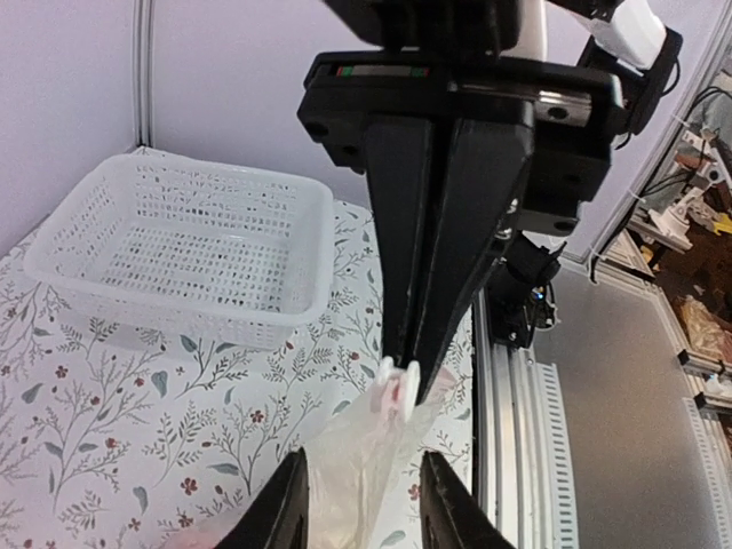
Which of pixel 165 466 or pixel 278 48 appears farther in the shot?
pixel 278 48

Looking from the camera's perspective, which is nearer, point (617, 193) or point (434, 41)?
point (434, 41)

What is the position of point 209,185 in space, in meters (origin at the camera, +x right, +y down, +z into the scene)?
(-0.222, -0.122, 0.529)

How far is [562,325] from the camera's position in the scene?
2.003 feet

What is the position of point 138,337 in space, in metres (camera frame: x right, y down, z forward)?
(-0.267, 0.081, 0.408)

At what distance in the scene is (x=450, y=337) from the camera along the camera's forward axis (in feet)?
0.344

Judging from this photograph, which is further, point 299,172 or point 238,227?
point 299,172

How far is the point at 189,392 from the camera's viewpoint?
379 mm

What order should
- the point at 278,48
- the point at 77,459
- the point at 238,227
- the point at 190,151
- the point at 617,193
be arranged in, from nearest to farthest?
1. the point at 77,459
2. the point at 238,227
3. the point at 278,48
4. the point at 617,193
5. the point at 190,151

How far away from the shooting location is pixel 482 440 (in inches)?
16.58

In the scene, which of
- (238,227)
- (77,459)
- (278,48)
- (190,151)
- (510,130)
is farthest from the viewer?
(190,151)

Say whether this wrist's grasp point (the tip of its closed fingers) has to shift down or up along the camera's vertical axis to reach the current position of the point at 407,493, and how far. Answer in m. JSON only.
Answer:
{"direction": "down", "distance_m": 0.179}

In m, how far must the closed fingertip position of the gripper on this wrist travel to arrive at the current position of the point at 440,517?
0.028

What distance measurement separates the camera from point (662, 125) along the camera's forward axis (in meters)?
0.559

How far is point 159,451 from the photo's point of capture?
0.323m

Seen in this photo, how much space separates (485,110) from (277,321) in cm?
29.5

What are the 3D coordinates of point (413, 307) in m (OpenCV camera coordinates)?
(0.014, 0.010, 0.104)

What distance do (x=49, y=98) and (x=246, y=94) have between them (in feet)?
1.196

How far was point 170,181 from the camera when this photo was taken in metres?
0.516

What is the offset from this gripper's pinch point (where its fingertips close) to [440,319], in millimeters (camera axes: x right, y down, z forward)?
(20, -39, 7)

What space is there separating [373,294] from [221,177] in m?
0.277

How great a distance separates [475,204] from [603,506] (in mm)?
507

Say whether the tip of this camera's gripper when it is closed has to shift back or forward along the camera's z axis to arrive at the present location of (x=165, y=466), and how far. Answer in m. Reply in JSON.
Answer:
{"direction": "forward", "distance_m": 0.220}

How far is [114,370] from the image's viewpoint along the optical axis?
1.209ft

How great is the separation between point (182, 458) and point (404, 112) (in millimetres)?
371

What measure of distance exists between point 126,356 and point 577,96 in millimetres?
468

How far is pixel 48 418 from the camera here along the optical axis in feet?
0.982
